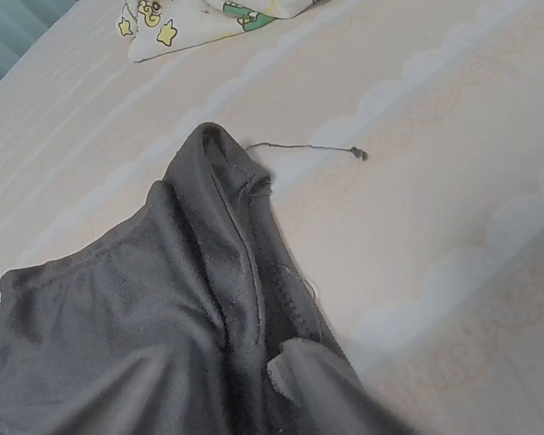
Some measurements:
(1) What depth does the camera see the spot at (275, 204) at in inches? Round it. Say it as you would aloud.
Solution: five inches
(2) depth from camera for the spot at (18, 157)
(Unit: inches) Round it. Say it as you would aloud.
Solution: twelve inches
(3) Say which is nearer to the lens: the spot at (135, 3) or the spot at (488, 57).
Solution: the spot at (488, 57)
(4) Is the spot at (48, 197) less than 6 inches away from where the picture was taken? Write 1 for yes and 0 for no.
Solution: 0
